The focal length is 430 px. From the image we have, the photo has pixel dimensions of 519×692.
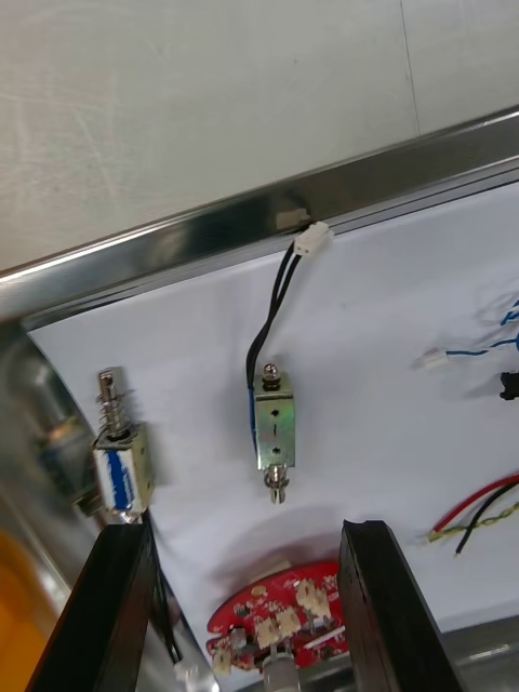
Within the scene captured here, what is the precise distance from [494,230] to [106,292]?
0.123m

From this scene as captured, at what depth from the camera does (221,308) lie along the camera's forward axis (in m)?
0.141

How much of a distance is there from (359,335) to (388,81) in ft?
0.258

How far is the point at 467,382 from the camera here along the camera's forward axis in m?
0.159

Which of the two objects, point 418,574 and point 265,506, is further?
point 418,574

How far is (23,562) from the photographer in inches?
5.55

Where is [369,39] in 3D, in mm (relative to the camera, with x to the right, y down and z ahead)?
(34, -84, 119)

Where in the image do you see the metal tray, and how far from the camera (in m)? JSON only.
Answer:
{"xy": [217, 234], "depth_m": 0.104}

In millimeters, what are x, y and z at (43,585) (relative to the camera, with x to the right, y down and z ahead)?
(-71, 86, 144)

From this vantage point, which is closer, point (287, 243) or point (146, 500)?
point (287, 243)

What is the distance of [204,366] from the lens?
0.485 feet

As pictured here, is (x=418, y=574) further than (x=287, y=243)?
Yes

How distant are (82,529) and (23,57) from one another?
0.152m

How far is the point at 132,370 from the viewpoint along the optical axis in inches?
5.77

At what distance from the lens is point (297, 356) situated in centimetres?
14.9

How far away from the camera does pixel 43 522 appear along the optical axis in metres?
0.139

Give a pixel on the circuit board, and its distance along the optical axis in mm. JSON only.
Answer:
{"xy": [283, 625], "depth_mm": 177}

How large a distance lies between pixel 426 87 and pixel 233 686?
0.899 feet

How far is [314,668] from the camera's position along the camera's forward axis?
0.214 m
